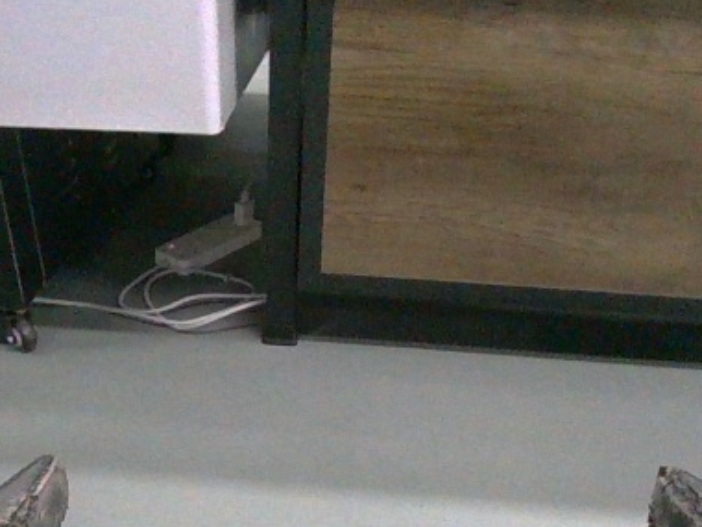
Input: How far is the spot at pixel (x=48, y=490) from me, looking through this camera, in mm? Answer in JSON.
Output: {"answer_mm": 89}
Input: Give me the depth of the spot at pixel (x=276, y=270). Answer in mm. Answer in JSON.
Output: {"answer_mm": 974}
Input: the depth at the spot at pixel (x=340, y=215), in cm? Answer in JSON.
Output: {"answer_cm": 93.9}
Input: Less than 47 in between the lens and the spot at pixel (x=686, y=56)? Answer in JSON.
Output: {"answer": true}
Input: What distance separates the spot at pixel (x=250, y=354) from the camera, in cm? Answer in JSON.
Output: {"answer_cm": 100.7}
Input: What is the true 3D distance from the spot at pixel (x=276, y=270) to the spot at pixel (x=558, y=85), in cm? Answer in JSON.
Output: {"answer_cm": 40.5}
